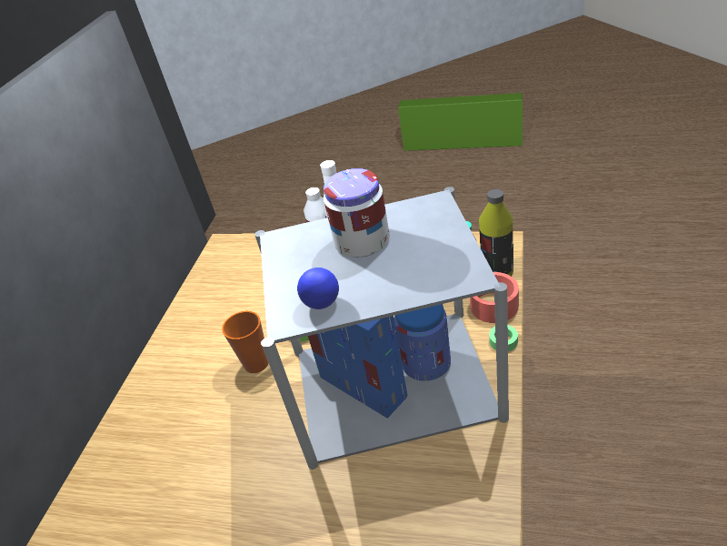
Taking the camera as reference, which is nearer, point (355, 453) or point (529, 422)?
point (355, 453)

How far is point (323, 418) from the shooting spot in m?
1.07

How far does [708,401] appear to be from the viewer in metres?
1.93

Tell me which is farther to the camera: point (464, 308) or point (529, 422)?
point (529, 422)

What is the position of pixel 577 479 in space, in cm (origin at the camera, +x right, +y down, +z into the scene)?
(61.8, 59.5, 180.3)

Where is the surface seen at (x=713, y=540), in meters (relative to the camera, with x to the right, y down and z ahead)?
(0.908, 0.691, 1.618)

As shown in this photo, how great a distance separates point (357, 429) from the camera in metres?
1.04

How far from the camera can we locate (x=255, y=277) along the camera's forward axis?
4.616 ft

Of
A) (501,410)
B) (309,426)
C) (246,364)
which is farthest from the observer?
(246,364)

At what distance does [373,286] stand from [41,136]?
2.069ft

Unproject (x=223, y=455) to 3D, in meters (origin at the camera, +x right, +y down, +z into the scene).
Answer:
(-0.237, 0.308, 1.054)

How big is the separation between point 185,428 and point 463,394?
494mm

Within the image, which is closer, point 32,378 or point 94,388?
point 32,378

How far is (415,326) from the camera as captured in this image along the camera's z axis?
1011 millimetres

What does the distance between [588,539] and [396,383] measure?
993mm

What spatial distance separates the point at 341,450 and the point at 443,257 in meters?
0.36

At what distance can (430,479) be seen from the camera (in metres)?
0.96

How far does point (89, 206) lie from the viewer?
1.16 meters

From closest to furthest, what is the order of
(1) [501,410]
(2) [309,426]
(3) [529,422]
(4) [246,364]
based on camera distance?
1. (1) [501,410]
2. (2) [309,426]
3. (4) [246,364]
4. (3) [529,422]

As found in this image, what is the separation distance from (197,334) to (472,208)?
6.067 ft

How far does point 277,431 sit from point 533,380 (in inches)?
49.17

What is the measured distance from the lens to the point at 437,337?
1.03 m

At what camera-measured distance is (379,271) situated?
0.90m
